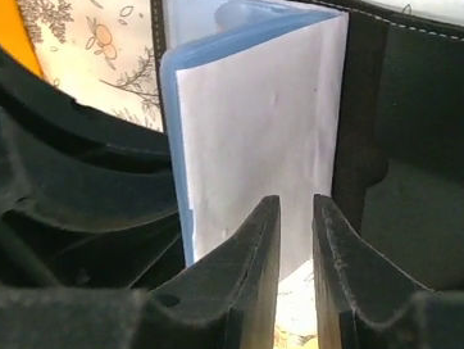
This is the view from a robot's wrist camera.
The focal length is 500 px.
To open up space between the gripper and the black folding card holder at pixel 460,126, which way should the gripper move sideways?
Left.
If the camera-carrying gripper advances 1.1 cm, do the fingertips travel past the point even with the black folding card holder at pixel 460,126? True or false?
False.
